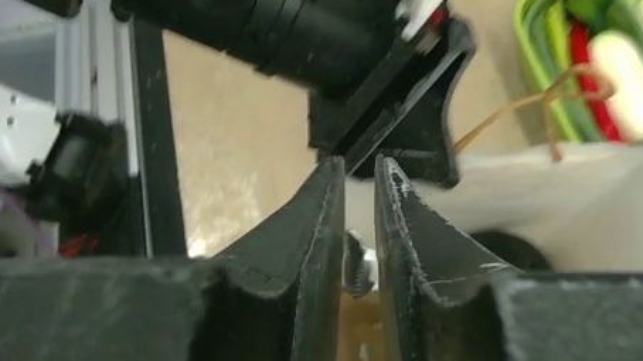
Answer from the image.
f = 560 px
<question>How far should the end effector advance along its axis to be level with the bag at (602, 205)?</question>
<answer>About 110 mm.</answer>
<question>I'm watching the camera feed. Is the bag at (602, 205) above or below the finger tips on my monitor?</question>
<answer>In the image, the bag at (602, 205) is below the finger tips.</answer>
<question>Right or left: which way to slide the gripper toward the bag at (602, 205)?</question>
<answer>It's right for the bag at (602, 205).</answer>
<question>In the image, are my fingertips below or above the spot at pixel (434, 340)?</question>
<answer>The fingertips appear above the spot at pixel (434, 340) in the image.</answer>
